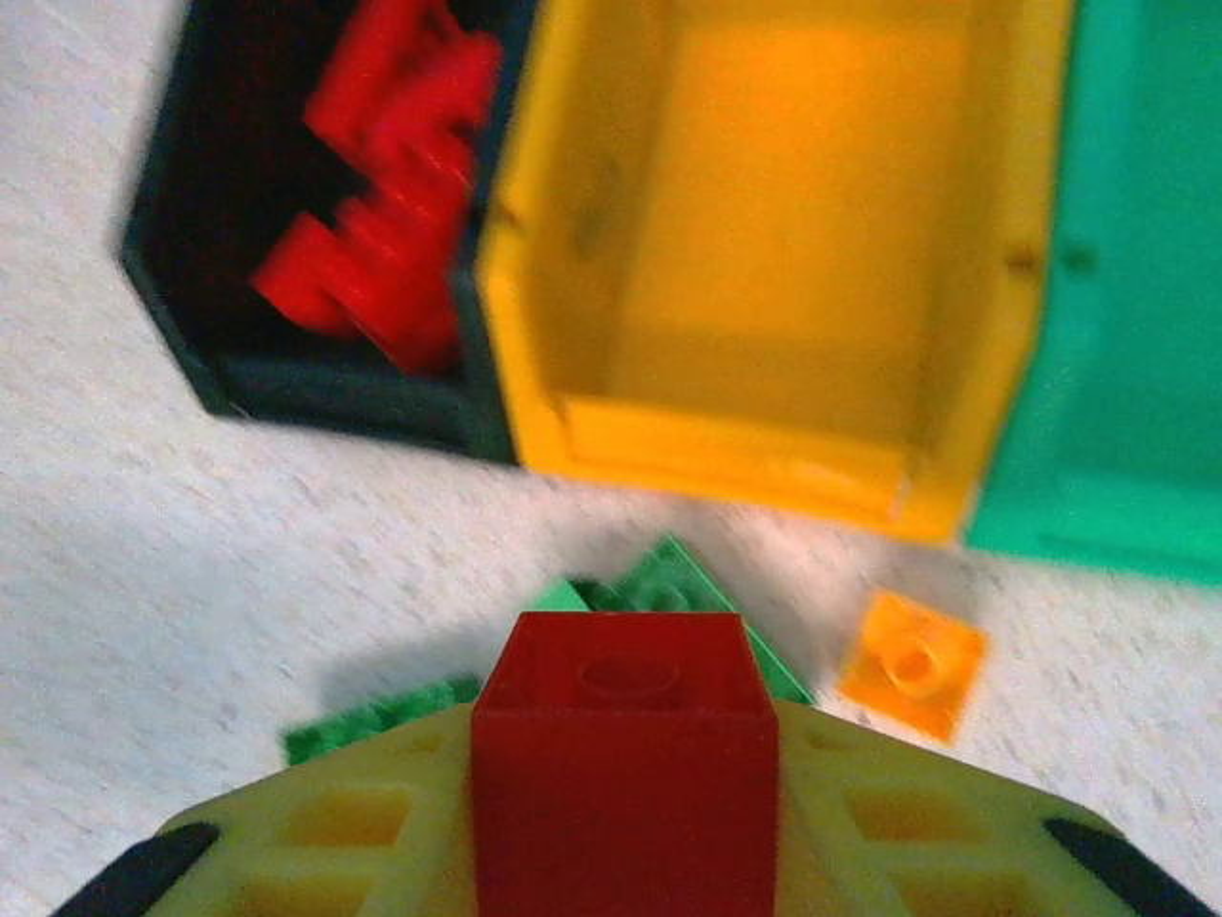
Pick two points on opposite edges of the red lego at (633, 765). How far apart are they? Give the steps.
True span ≈ 3.0 cm
Opposite edges: (470, 765), (778, 765)
Span in the image = 778 - 470 = 308 px
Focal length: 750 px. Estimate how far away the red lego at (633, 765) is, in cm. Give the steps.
Distance = focal length · true span / span in the image = 750 · 3.0 / 308 = 7.3 cm
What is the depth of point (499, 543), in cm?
25.6
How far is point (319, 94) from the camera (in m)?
0.27
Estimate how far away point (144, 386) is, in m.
0.31
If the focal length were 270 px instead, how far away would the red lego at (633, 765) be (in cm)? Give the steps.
Distance = focal length · true span / span in the image = 270 · 3.0 / 308 = 2.6 cm
